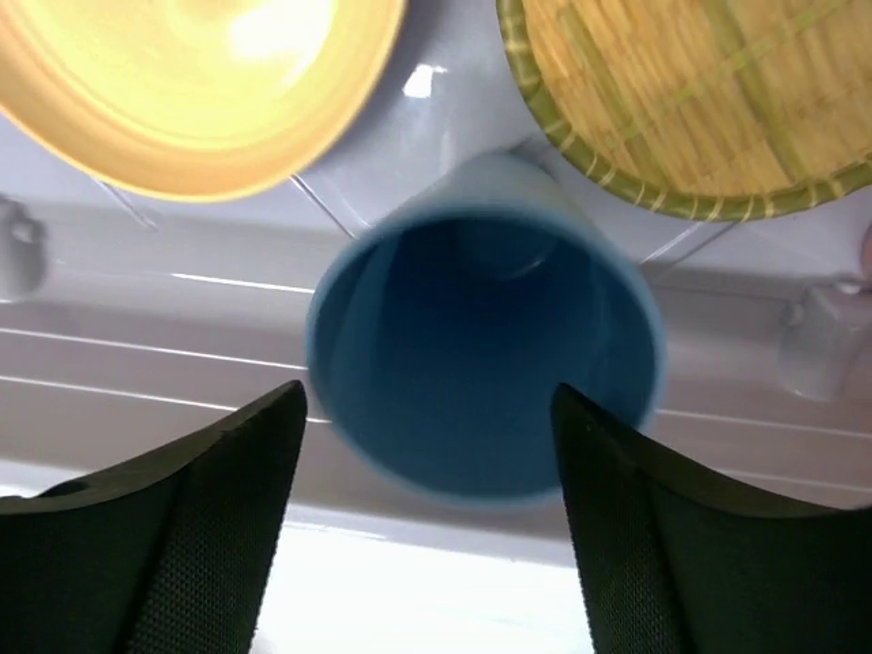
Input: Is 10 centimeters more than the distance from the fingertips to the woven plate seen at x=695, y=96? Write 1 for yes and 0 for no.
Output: 0
